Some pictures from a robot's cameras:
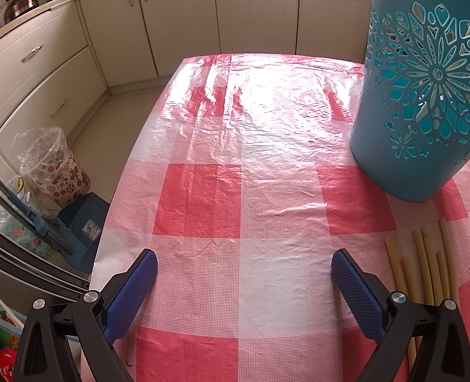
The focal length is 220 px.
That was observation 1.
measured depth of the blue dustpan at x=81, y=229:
60.2 cm
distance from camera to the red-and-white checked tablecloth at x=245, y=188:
14.3 cm
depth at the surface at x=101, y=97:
105.6 cm
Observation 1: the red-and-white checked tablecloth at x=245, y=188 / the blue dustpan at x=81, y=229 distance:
72.6 cm
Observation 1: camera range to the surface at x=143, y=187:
14.4 cm
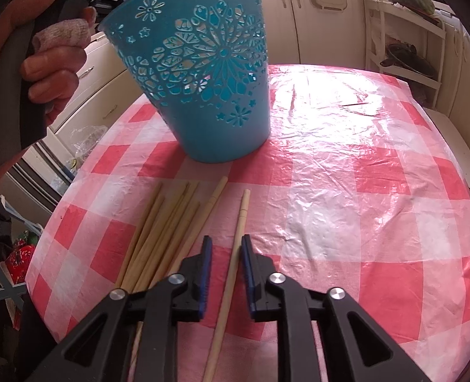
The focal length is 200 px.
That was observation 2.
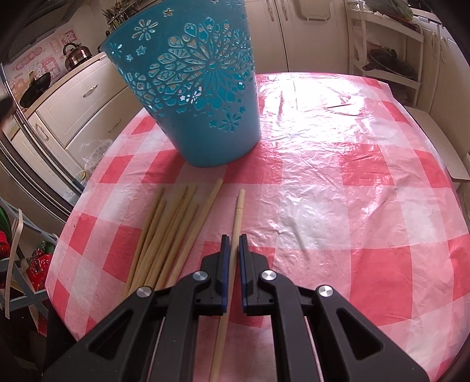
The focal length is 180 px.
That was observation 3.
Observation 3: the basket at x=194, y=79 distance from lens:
10.4 cm
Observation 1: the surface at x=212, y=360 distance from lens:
8.4 cm
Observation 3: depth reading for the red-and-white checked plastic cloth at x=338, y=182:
13.8 cm
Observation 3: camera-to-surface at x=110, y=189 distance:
21.6 cm
